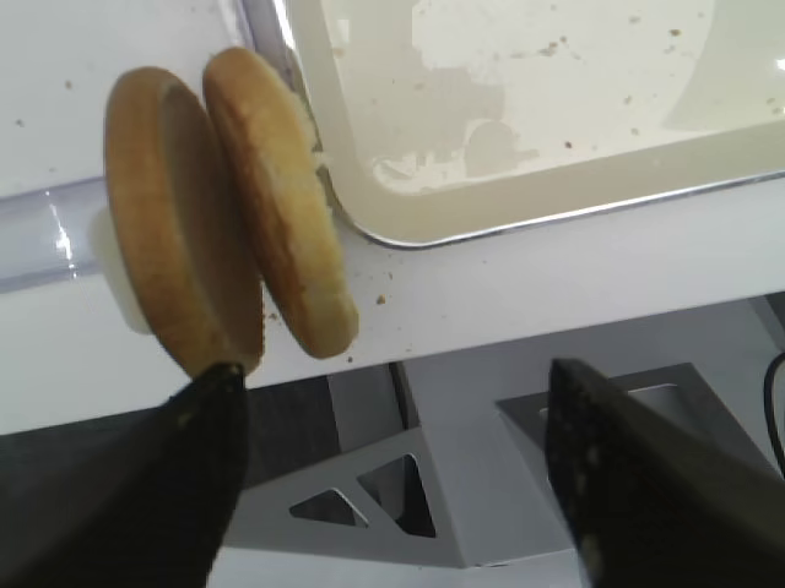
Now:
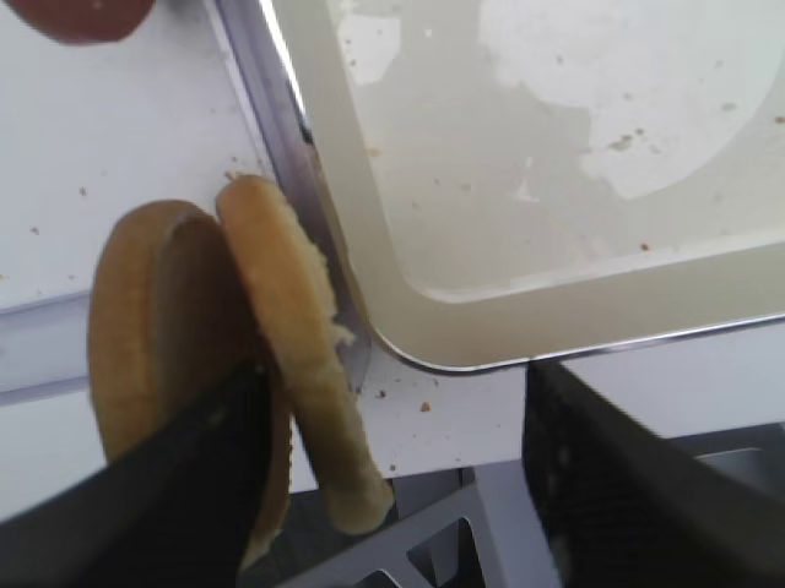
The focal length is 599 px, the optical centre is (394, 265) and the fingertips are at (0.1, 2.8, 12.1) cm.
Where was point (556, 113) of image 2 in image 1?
[495, 19]
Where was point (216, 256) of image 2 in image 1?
[200, 131]
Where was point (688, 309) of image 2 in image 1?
[604, 191]
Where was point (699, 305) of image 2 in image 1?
[613, 188]
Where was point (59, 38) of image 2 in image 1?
out of view
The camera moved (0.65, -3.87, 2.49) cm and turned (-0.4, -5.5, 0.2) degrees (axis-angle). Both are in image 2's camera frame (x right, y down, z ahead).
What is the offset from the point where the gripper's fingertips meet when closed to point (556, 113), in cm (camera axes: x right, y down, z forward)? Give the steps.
In image 1: (495, 19)
Lens distortion: small
With the camera's turn undone = (495, 19) rotated by (0.4, 5.5, -0.2) degrees = (555, 8)
Parallax in y = 8 − 113 = -105 px
Pixels from centre = 8 − 265 = -257 px
Depth = (focal length × move down − pixels from centre × move ahead) / parallax = (599 × (-3.87) − (-257) × 2.49) / (-105) = (-2318.13 − (-639.93)) / (-105) = -1678.2 / (-105) = 16.0 cm
Right of the camera = (x − centre x) × depth / focal length = (556 − 394) × 16.0 / 599 = 4.3 cm
Down from the camera = (y − centre y) × depth / focal length = (113 − 265) × 16.0 / 599 = -4.1 cm
From the fingertips = (right, down, depth) − fingertips = (4.3, -4.1, 16.0) − (0.1, 2.8, 12.1) = (4.2, -6.9, 3.9) cm
Between the fingers? no
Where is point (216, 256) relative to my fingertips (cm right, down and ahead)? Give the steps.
In image 1: (200, 131)
Lens distortion: small
With the camera's turn undone = (200, 131) rotated by (0.4, 5.5, -0.2) degrees = (261, 131)
Parallax in y = 131 − 256 = -125 px
Pixels from centre = 131 − 265 = -134 px
Depth = (focal length × move down − pixels from centre × move ahead) / parallax = (599 × (-3.87) − (-134) × 2.49) / (-125) = (-2318.13 − (-333.66)) / (-125) = -1984.47 / (-125) = 15.9 cm
Right of the camera = (x − centre x) × depth / focal length = (216 − 394) × 15.9 / 599 = -4.7 cm
Down from the camera = (y − centre y) × depth / focal length = (256 − 265) × 15.9 / 599 = -0.2 cm
From the fingertips = (right, down, depth) − fingertips = (-4.7, -0.2, 15.9) − (0.1, 2.8, 12.1) = (-4.8, -3.0, 3.8) cm
Between the fingers? no
